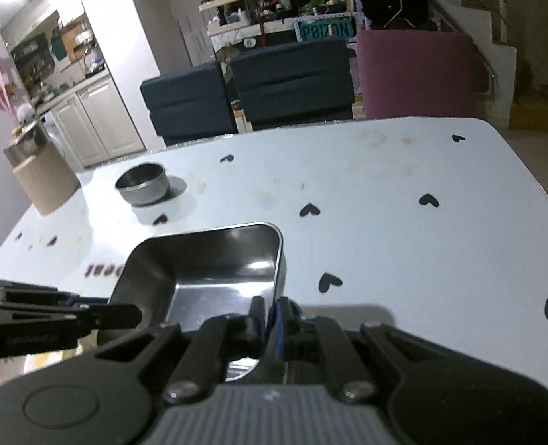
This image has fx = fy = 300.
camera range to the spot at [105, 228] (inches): 19
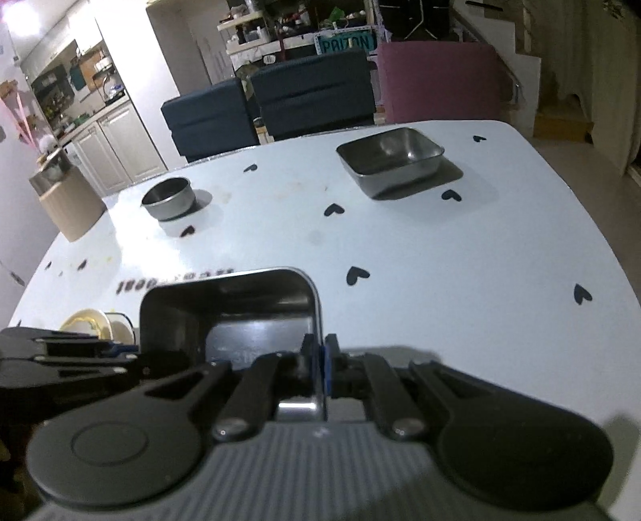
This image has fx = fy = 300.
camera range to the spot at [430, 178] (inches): 15
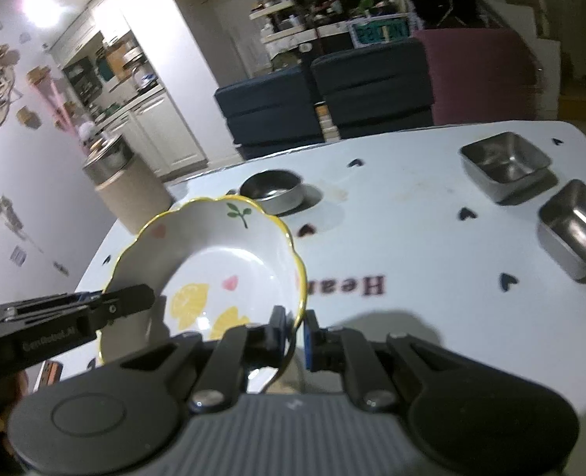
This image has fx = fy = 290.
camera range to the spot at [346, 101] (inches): 34
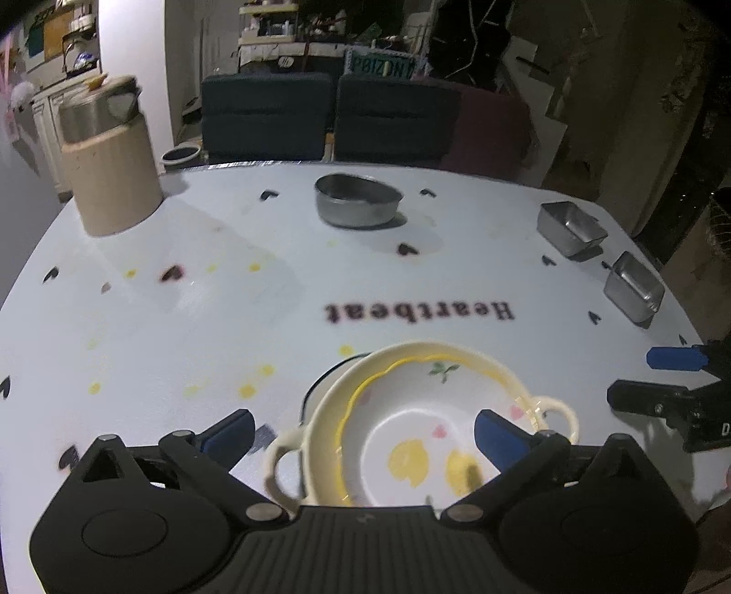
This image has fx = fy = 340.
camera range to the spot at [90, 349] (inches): 11
